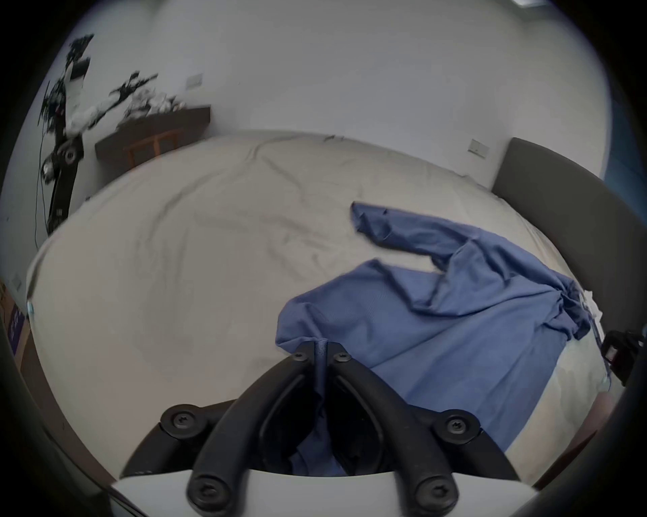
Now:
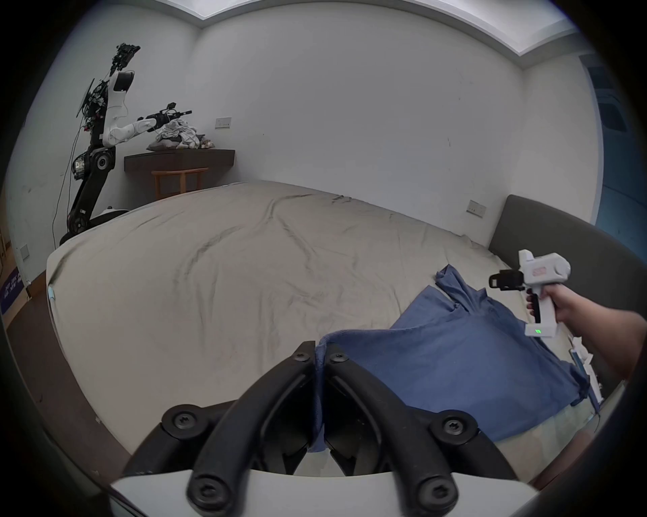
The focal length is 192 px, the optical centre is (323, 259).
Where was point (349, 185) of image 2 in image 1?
[339, 124]
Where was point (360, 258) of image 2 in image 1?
[365, 189]
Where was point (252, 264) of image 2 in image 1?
[232, 206]
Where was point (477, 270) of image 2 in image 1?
[486, 209]
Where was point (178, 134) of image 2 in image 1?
[146, 103]
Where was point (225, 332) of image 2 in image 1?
[198, 296]
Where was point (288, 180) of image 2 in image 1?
[271, 126]
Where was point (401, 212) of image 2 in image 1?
[399, 150]
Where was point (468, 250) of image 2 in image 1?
[475, 190]
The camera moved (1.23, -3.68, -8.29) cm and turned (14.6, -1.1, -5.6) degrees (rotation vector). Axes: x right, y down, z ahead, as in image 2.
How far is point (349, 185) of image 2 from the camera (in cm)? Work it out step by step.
Match in image 1: (339, 124)
Lens distortion: too large to triangulate
Depth by eye ≈ 131.0 cm
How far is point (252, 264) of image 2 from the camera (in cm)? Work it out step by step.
Match in image 1: (232, 206)
Lens distortion: too large to triangulate
Depth by eye ≈ 38.2 cm
